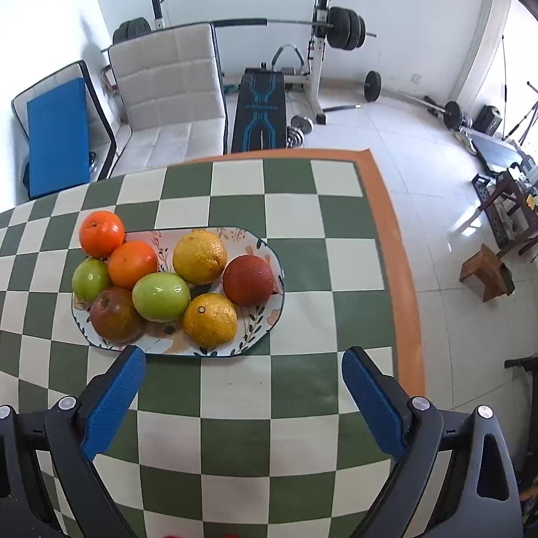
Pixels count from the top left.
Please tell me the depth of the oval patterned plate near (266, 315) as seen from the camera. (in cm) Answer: 28.0 centimetres
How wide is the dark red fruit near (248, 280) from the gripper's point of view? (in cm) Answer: 5.3 centimetres
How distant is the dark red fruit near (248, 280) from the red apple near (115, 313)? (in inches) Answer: 5.6 inches
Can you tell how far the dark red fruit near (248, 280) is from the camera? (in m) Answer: 0.257 metres
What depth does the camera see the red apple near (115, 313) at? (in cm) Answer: 24.5 centimetres
